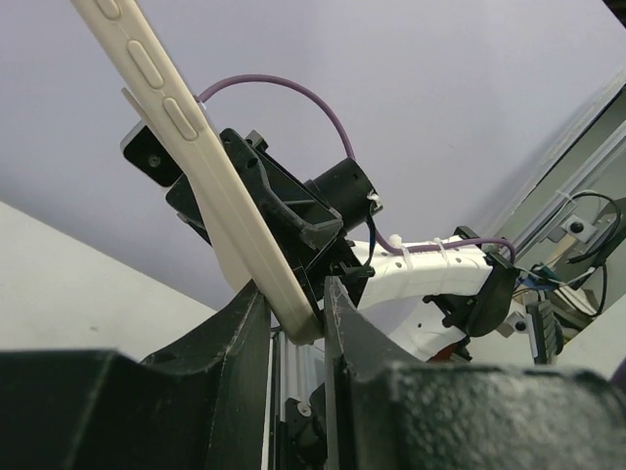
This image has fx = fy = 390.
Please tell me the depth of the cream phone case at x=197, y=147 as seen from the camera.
100 millimetres

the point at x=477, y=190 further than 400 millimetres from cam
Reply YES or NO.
YES

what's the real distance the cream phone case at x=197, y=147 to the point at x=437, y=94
772 millimetres

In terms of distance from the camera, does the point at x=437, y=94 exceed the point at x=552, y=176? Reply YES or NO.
NO

